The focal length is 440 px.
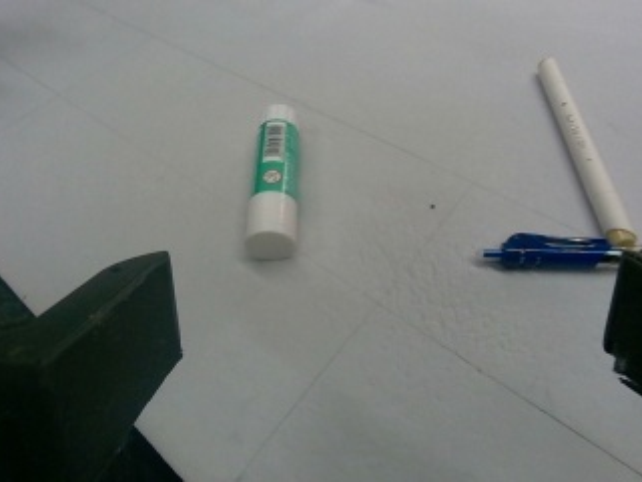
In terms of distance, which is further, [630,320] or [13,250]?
[13,250]

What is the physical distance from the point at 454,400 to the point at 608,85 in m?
0.23

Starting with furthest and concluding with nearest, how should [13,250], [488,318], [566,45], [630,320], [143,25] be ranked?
[143,25] → [566,45] → [13,250] → [488,318] → [630,320]

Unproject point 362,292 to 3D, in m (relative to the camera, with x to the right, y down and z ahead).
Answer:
(0.021, 0.025, 0.213)

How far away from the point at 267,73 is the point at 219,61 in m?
0.05

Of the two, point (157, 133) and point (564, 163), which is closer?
point (564, 163)

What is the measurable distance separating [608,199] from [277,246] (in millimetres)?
168

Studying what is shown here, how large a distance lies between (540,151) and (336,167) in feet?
0.40

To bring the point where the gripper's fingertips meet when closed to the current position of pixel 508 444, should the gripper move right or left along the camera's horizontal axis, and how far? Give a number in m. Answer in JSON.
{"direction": "right", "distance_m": 0.057}

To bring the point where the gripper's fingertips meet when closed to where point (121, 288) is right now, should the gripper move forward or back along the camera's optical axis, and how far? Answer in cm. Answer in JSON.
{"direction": "back", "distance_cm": 3.7}

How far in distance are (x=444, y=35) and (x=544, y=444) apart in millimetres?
287

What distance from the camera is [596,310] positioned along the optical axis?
0.19 m

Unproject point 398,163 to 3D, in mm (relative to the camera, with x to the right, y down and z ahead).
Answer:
(46, -46, 257)

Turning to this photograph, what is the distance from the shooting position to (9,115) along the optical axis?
0.34 m

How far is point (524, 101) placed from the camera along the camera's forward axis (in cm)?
27.3

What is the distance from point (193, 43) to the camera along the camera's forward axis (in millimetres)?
366

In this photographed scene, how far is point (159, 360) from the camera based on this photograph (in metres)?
0.08

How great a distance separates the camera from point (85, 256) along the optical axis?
25.3cm

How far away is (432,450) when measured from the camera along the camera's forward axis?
0.17 metres

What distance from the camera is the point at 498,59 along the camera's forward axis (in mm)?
300

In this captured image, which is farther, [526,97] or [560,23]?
[560,23]

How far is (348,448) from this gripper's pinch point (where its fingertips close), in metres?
0.10

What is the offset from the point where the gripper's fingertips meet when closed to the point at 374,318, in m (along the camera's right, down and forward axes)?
(0.009, 0.028, 0.093)

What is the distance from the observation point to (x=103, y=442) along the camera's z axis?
0.07 metres

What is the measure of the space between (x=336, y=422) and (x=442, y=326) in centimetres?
6.3

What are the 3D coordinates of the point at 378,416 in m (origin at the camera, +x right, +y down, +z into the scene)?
(0.024, 0.073, 0.179)

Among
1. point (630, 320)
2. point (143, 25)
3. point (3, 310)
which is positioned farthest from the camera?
point (143, 25)
